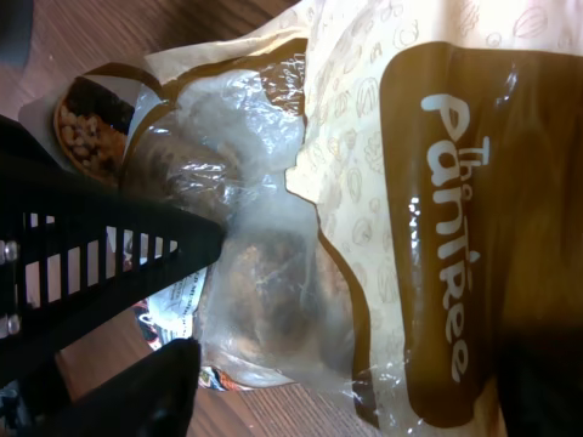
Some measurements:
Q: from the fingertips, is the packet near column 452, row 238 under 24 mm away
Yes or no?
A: no
